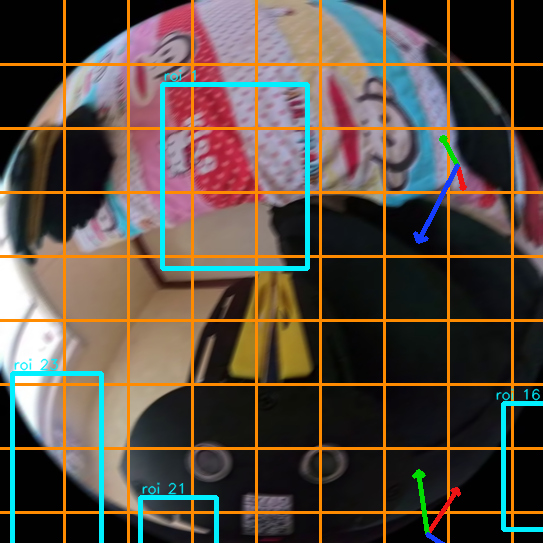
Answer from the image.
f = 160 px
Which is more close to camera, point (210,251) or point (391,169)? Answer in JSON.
{"estimate": "point (391,169)"}
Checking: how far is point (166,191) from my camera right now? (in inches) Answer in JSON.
{"estimate_in": 9.3}
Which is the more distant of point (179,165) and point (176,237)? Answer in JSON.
{"estimate": "point (176,237)"}
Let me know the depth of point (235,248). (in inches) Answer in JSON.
{"estimate_in": 41.2}
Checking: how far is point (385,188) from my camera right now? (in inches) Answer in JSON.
{"estimate_in": 7.8}
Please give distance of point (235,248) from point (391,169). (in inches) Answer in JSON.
{"estimate_in": 38.6}
